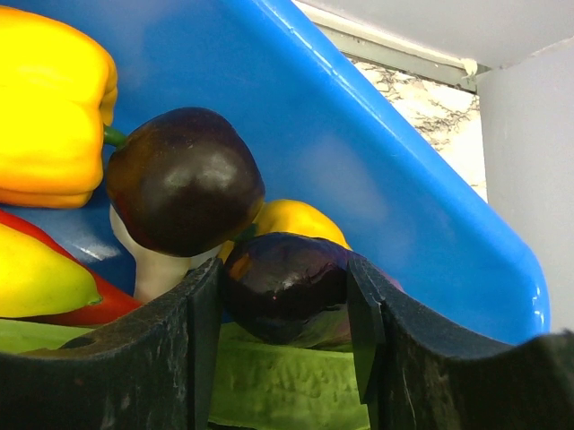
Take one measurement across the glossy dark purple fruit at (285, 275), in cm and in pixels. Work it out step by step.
Real size ~ 4.0 cm
Endpoints: (285, 233), (285, 344)
Size in pixels = 344 - 233 = 111 px
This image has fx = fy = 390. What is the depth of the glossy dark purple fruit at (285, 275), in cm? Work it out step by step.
Depth = focal length * real size / size in pixels = 390 * 4.0 / 111 = 14.1 cm
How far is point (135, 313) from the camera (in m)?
0.091
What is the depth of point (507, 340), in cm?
22.1
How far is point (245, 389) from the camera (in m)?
0.130
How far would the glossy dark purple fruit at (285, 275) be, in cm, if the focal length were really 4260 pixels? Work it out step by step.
Depth = focal length * real size / size in pixels = 4260 * 4.0 / 111 = 153.5 cm
